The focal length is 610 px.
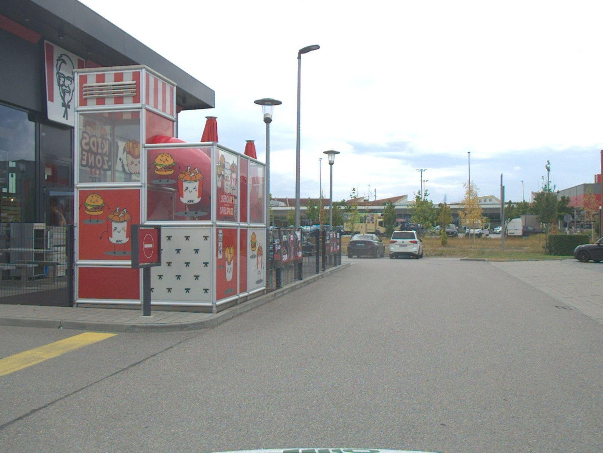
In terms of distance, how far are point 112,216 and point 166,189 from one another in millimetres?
1051

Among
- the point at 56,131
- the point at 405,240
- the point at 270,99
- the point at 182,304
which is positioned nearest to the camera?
the point at 182,304

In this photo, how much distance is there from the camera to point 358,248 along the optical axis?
1446 inches

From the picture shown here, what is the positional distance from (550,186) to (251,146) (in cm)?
2814

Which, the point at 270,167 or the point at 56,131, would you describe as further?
the point at 56,131

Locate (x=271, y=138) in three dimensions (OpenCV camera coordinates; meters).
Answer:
(-0.69, -1.90, 13.79)

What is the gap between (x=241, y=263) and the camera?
10.7 metres

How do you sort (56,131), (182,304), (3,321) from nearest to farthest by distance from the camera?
1. (3,321)
2. (182,304)
3. (56,131)

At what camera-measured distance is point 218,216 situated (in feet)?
34.6

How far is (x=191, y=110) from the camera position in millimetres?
24794

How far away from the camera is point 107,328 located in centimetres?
832

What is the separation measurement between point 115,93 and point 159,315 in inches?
139

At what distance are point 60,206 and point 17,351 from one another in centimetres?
1668

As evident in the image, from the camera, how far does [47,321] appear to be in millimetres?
8547

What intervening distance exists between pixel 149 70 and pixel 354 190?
1469 inches

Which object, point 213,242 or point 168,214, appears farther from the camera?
point 168,214

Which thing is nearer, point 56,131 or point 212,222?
point 212,222

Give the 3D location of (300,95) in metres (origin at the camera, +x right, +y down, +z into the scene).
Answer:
(-0.02, -3.34, 16.26)

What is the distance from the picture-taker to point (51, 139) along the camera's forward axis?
16419mm

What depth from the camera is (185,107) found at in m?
24.6

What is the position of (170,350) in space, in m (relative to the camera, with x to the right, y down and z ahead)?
(-1.55, 1.39, 7.20)

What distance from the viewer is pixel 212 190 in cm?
947

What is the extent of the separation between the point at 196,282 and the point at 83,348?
8.18 feet
